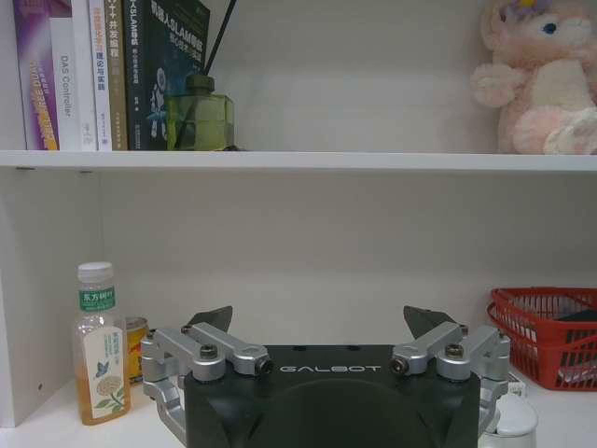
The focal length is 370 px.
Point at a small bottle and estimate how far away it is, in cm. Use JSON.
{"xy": [100, 329], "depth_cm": 45.8}
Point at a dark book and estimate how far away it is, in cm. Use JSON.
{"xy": [164, 30], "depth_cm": 50.7}
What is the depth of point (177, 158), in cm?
42.2
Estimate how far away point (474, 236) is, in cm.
68.4
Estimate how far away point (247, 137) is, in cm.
65.4
